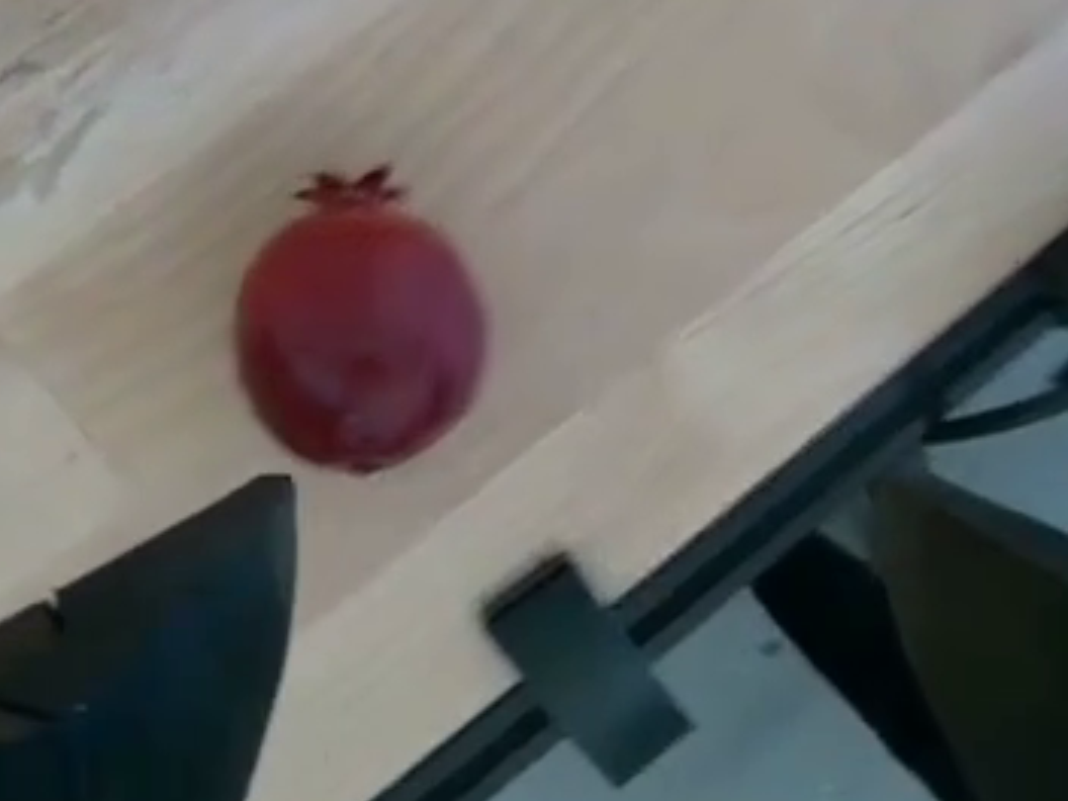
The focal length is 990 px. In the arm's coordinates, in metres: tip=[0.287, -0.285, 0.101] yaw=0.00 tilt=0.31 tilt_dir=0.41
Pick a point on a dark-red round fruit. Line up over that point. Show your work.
Dark-red round fruit: pixel (359, 310)
Going straight down, the gripper lands at: (446, 363)
Gap right in the picture ≈ -0.014 m
Gap up in the picture ≈ 0.010 m
Picture right, in the arm's axes = (cos(yaw), sin(yaw)) = (cos(0.00), sin(0.00)) = (1.000, 0.000)
Picture up, in the arm's axes = (-sin(yaw), cos(yaw)) = (0.000, 1.000)
Move = gap right × picture right + gap up × picture up = -0.014 × (1.000, 0.000) + 0.010 × (0.000, 1.000) = (-0.014, 0.010) m
Goal = tip + move = (0.287, -0.285) + (-0.014, 0.010) = (0.273, -0.275) m
Distance to move = √((-0.014)² + 0.010²) = 0.017 m
Lined up before moving (within 0.02 m)? 0.017 < 0.02, so yes
